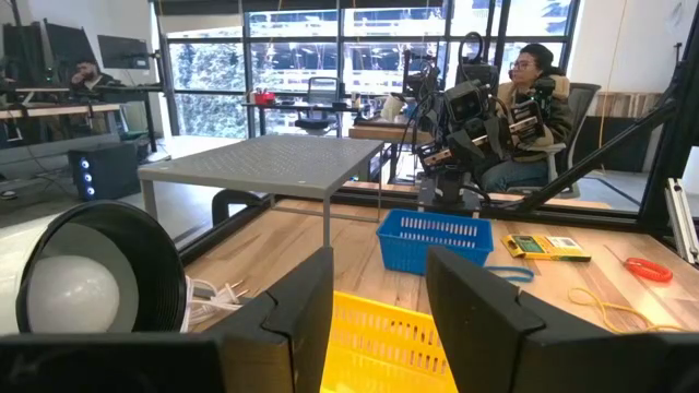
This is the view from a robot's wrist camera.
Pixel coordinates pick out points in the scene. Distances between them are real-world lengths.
Distance, the point at 308,111 to the point at 395,51? Roughly is fine. -> 4 feet.
Compared to the point at 238,252, how much farther from the lens is the point at 78,124? Roughly is fine. -> 9 feet.
Give the depth of the point at 656,62 relative to the camera. Roughly is fine. -> 11 feet.
Depth of the point at 218,34 from the viewer? Roughly is fine. -> 14 feet.
